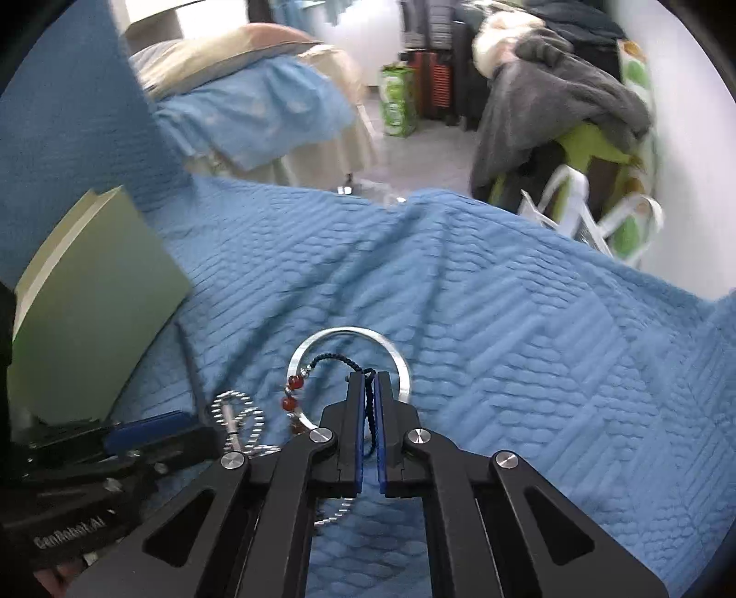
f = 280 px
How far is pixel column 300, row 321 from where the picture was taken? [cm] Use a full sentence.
The distance between the lens and pixel column 300, row 321 is 17.0cm.

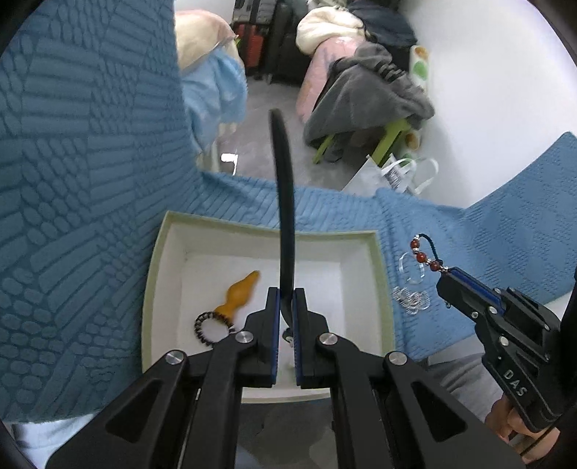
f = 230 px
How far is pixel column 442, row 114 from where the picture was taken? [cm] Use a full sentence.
The distance between the lens and pixel column 442, row 114 is 68.6cm.

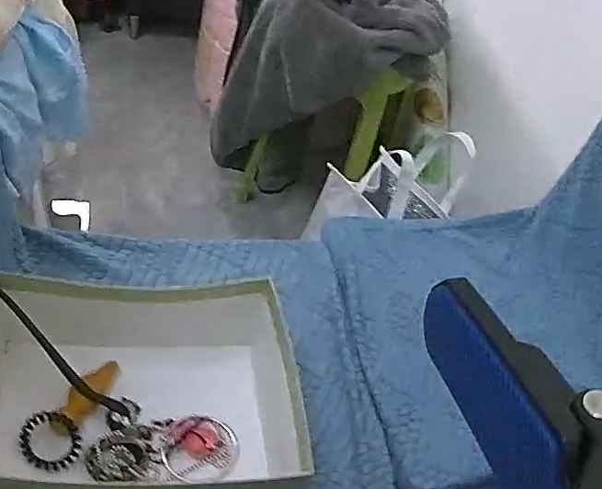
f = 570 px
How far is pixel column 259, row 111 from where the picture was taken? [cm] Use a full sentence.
The distance between the lens and pixel column 259, row 111 is 111.9cm.

